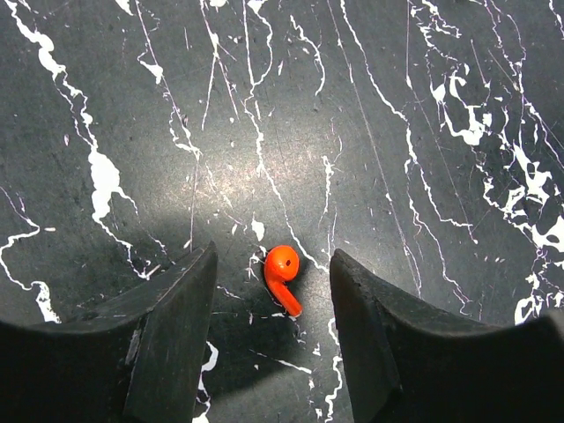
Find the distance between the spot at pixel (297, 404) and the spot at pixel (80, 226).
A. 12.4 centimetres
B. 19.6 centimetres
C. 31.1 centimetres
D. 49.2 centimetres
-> A.
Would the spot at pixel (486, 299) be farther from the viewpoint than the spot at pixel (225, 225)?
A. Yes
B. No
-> A.
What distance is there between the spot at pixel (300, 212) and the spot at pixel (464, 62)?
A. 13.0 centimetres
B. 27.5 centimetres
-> A.
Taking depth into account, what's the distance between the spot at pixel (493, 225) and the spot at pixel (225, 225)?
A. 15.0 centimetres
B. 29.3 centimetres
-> A.
